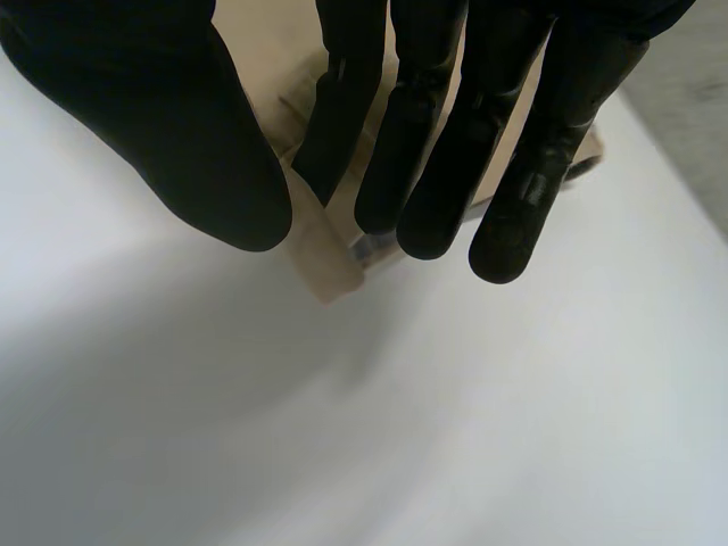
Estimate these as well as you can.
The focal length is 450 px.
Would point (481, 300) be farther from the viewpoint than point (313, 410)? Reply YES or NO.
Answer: YES
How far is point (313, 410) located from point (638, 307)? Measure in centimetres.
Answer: 32.0
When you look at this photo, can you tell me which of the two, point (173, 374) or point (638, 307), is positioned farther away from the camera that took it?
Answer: point (638, 307)
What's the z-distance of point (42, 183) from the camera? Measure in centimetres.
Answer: 26.9
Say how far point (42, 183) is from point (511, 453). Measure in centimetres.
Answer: 36.0
